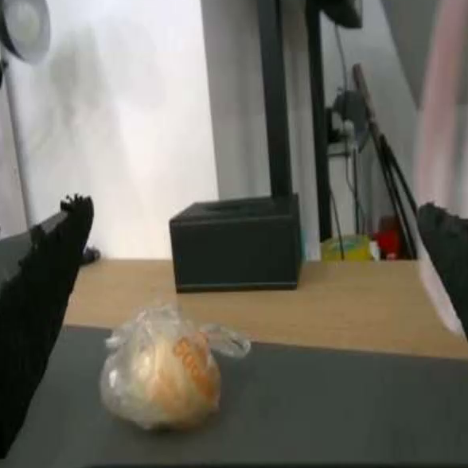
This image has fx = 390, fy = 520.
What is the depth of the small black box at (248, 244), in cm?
61.2
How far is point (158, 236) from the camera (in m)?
0.83
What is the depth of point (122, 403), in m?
0.34
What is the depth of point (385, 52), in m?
2.53
